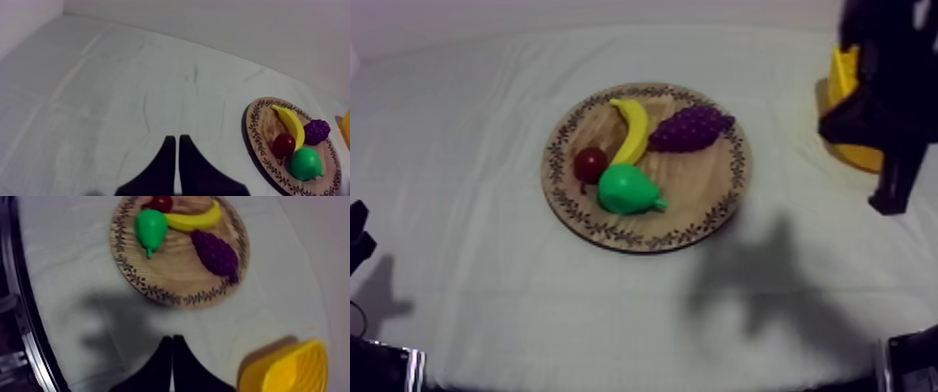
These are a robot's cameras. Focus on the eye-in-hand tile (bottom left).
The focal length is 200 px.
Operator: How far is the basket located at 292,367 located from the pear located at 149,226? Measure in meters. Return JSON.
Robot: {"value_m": 0.482}
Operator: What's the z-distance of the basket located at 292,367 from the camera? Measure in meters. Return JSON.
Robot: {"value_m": 0.450}
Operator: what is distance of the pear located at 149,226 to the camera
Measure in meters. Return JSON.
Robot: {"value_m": 0.347}
